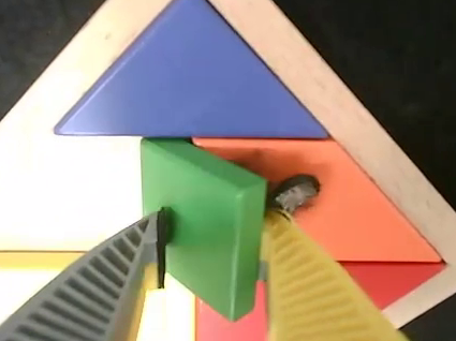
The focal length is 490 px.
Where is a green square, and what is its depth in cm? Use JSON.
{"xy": [202, 225], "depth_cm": 11.2}
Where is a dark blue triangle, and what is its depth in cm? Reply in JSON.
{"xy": [190, 75], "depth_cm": 11.3}
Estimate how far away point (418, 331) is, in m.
0.150
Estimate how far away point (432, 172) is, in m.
0.126
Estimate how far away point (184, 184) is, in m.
0.113
